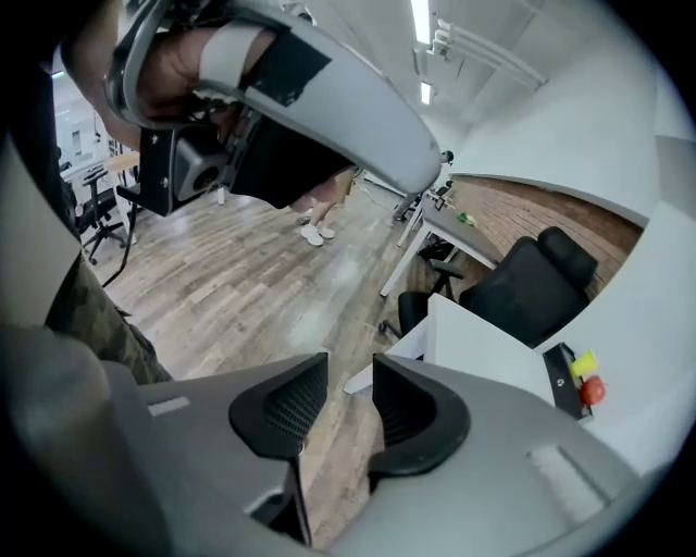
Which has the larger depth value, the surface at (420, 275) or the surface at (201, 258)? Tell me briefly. Probably the surface at (420, 275).
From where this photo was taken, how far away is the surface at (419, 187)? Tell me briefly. Looks like 7.7 cm.
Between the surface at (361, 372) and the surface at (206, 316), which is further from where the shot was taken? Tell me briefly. The surface at (206, 316), it's more distant.
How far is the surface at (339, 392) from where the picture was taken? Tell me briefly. I'd estimate 78.7 cm.
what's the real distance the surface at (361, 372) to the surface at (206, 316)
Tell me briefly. approx 96.3 cm
